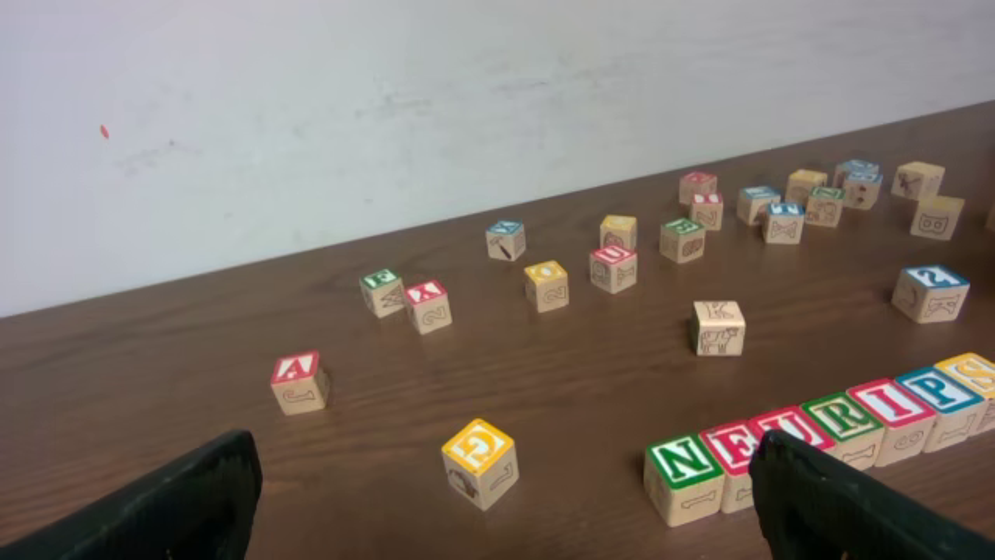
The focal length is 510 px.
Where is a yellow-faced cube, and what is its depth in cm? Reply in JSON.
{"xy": [548, 288], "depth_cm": 42.3}
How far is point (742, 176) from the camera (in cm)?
64.2
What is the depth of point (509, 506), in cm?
27.6
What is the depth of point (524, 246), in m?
0.531
